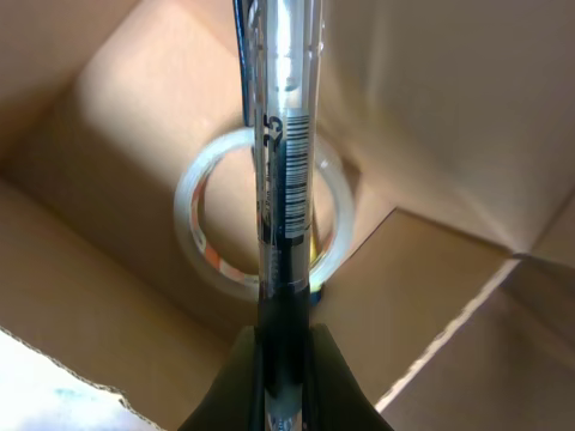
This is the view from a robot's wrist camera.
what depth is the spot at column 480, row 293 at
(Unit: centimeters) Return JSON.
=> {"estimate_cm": 14.8}
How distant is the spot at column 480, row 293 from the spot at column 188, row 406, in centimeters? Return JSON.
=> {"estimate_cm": 12.2}
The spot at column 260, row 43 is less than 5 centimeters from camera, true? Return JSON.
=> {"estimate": false}
